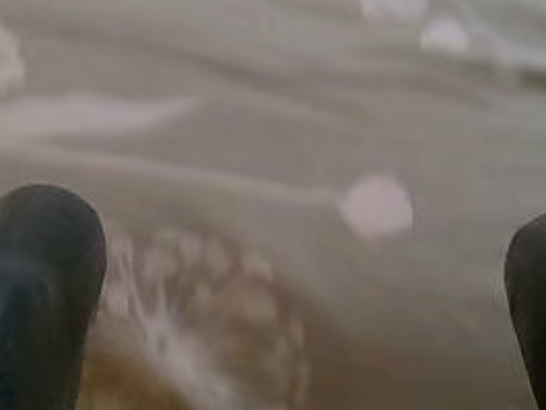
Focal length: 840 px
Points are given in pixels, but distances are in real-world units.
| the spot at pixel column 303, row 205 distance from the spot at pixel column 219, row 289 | 3.6 centimetres |
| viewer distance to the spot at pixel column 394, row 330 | 25.2 centimetres |
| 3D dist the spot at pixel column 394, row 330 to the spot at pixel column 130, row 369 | 8.2 centimetres |
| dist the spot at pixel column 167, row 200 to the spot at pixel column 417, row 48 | 9.7 centimetres |
